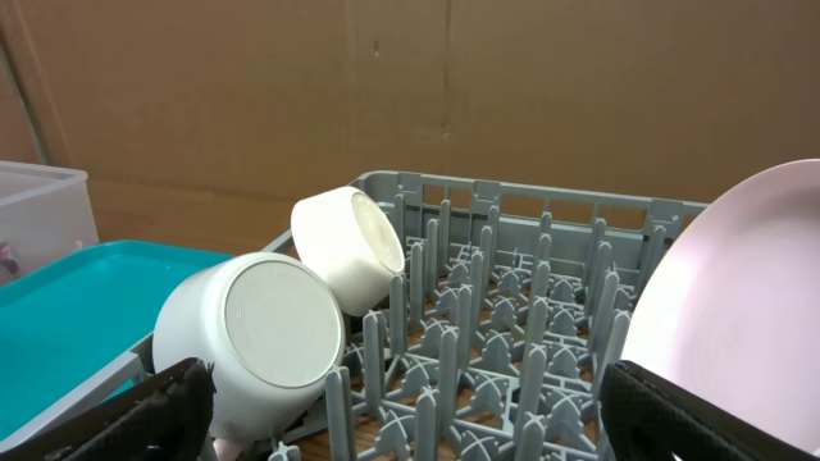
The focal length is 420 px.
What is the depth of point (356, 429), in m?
0.290
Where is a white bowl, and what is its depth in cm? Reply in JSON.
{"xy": [249, 319], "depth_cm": 23.8}
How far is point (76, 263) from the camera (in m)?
0.500
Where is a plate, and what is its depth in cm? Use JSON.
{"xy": [724, 331], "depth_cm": 24.6}
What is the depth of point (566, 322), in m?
0.382
